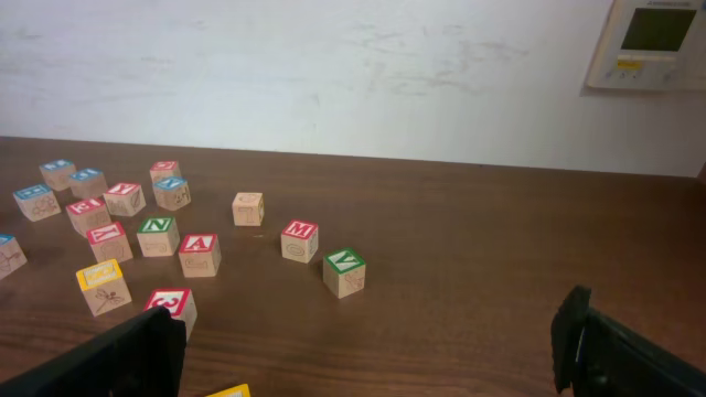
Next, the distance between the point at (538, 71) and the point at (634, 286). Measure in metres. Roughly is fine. Roughly 0.35 m.
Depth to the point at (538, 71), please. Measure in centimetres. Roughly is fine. 56 cm, roughly.
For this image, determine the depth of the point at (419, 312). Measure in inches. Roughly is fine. Estimated at 13 in.
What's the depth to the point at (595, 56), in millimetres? The point at (595, 56) sits about 544 mm away.
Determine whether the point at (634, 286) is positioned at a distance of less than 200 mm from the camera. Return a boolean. False
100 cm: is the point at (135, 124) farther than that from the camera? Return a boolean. False
